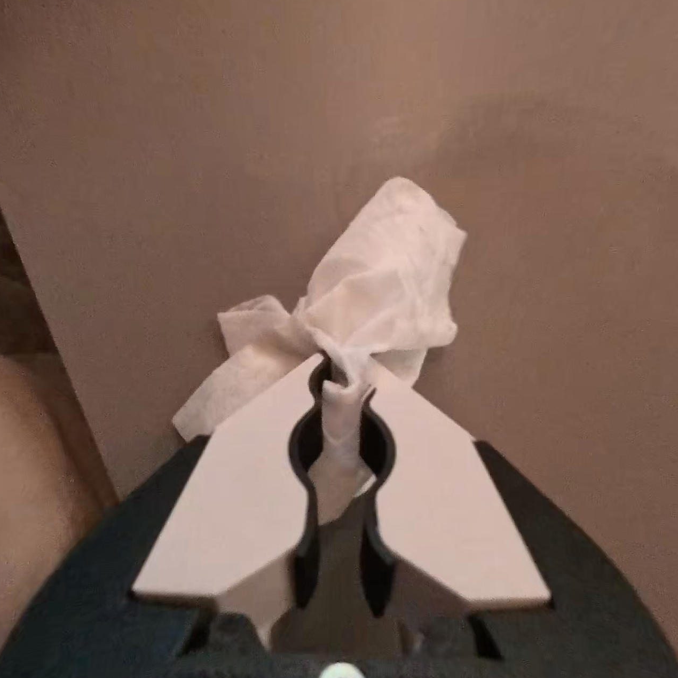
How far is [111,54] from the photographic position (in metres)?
0.177

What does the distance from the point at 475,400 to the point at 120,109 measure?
17.2 centimetres

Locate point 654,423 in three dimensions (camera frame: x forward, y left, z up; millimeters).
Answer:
(159, -121, -34)

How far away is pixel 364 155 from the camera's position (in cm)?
17.2

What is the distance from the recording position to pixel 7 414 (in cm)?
17.9

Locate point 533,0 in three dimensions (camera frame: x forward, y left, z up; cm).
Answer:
(17.5, -7.2, 12.1)

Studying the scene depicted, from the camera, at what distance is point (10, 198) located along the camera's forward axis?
0.566 ft

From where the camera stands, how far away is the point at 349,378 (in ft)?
0.405

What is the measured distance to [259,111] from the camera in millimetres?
174

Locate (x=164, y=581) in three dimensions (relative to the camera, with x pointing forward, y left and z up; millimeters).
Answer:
(61, 26, -37)

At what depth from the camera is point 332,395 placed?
0.395 ft

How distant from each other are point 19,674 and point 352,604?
0.129 metres

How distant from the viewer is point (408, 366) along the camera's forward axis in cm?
15.0

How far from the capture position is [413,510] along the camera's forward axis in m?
0.074

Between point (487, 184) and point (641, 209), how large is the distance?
0.058m
